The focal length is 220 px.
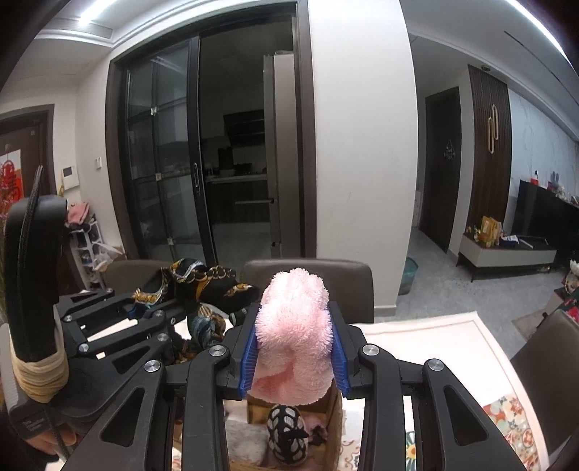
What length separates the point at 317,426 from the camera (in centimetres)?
24.9

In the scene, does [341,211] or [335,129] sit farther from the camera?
[341,211]

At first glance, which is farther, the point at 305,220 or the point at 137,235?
the point at 137,235

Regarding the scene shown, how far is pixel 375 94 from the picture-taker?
0.93 meters

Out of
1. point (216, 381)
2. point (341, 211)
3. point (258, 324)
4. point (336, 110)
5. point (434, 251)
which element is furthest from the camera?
point (434, 251)

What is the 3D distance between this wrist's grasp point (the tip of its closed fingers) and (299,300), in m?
0.02

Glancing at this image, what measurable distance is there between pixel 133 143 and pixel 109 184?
1.221 feet

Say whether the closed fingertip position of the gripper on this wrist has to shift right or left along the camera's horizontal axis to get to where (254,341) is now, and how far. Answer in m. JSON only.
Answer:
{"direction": "left", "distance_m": 0.018}

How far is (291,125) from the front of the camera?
1.22 m

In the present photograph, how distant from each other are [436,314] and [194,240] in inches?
76.82

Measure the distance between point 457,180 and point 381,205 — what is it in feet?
5.70

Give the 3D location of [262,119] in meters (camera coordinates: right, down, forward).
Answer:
(-0.460, -1.929, 2.900)

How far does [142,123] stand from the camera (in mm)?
1163

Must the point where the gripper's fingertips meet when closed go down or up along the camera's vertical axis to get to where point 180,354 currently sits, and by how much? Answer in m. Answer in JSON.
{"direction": "down", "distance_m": 0.025}

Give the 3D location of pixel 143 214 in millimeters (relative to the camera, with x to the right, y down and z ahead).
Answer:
(-1199, -280, 1484)

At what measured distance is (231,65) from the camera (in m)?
2.10

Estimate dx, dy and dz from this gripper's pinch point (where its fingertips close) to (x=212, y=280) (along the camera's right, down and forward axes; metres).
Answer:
(-0.057, -0.015, 0.019)

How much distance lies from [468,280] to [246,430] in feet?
7.97

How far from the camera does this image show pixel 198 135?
1.19 m

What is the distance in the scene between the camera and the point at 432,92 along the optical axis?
207.5 centimetres

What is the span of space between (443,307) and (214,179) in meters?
3.35

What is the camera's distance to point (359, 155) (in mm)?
1089

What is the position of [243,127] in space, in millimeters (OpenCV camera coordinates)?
(-756, -1858, 2977)

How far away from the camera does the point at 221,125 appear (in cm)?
295.2

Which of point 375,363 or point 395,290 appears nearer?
point 375,363

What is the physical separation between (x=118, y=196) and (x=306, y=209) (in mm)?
1484

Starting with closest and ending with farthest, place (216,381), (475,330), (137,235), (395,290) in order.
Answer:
(216,381) → (475,330) → (395,290) → (137,235)
